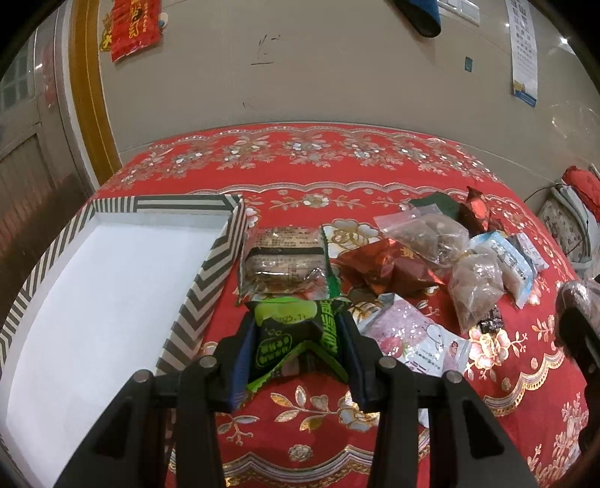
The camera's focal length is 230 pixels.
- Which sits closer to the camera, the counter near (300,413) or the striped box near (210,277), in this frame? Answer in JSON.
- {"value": "counter"}
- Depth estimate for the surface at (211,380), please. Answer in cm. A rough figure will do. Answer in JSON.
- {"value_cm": 7}
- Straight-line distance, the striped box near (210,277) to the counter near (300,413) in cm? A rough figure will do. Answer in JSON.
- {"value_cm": 9}
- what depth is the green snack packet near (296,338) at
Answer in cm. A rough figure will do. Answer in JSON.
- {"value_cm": 10}
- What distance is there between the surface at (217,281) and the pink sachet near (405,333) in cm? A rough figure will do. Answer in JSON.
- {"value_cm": 12}
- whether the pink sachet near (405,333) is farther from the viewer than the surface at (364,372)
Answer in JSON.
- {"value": true}
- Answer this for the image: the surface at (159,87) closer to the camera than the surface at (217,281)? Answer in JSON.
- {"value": false}
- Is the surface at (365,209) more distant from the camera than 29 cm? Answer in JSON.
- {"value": false}
